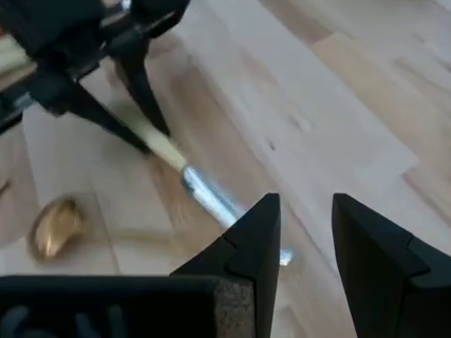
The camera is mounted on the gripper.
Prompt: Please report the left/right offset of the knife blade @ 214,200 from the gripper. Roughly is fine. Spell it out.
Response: left: six centimetres

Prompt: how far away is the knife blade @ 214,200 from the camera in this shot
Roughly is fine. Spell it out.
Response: twenty-five centimetres

